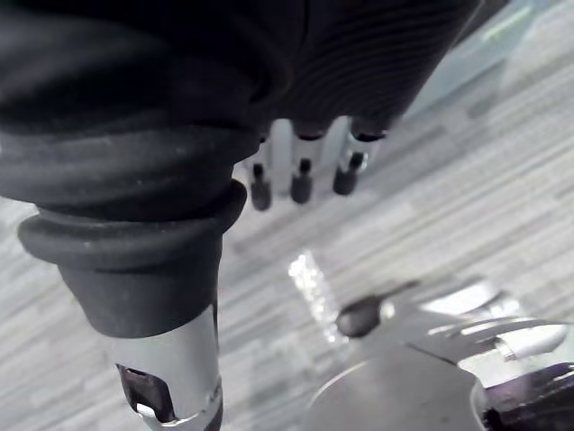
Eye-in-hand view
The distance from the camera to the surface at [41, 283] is 75.1cm.
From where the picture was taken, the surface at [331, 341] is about 56.7cm away.
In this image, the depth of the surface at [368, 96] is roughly 7.1cm.
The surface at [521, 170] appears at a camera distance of 55.3cm.
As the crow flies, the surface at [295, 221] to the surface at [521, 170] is 46.4cm.
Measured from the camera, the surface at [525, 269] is 53.0cm away.
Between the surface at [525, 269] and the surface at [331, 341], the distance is 40.4cm.
